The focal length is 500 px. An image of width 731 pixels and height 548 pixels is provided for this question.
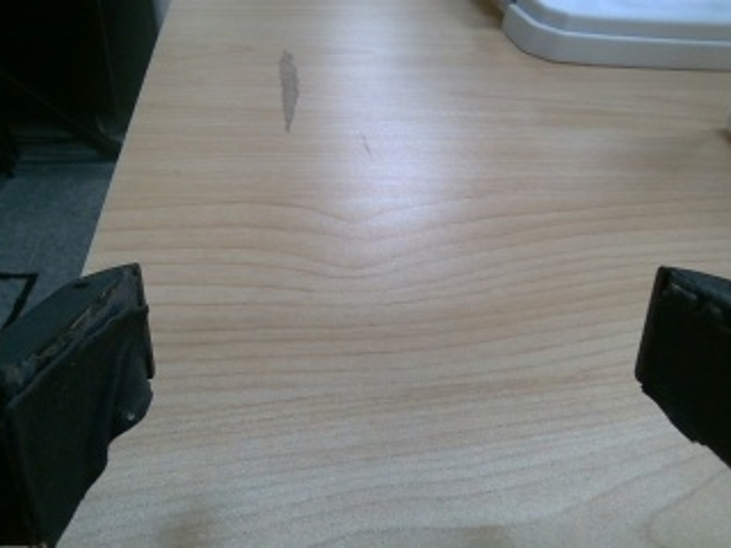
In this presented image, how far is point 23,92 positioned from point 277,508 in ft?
4.275

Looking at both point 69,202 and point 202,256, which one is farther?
point 69,202

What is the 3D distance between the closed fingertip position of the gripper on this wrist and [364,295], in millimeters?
46

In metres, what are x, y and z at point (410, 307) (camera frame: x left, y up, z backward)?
(-0.014, -0.010, -0.156)

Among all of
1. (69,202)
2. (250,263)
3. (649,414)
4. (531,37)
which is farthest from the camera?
(69,202)

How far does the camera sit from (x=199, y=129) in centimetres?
21.6

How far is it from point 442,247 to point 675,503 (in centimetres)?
9.8

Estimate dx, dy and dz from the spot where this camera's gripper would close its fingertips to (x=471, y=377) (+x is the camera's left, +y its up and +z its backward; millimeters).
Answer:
(-25, -27, -28)

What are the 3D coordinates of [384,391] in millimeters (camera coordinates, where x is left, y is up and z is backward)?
(-5, -31, -133)

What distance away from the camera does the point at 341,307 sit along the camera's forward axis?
153 mm

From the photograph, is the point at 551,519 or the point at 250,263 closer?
the point at 551,519

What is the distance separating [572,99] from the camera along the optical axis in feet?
0.923

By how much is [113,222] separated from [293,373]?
0.288ft

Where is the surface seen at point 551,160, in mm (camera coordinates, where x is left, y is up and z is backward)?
(-85, 52, -230)

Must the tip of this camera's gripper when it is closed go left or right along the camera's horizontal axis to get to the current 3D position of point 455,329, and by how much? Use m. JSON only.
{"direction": "right", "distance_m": 0.023}

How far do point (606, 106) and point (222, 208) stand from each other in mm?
222

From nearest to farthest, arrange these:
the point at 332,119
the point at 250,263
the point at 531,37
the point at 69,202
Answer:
1. the point at 250,263
2. the point at 332,119
3. the point at 531,37
4. the point at 69,202

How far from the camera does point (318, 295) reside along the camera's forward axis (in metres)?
0.155

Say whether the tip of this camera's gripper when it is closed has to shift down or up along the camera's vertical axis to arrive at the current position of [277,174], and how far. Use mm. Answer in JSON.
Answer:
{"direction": "up", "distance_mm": 42}

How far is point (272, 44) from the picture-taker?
29.1 centimetres

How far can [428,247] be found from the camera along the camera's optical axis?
17.7 centimetres

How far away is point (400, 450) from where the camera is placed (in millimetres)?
122

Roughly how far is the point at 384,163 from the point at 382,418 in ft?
0.396

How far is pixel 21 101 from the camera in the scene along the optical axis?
1.092 meters

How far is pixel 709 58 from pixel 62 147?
1.415 meters

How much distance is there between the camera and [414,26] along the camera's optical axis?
339mm
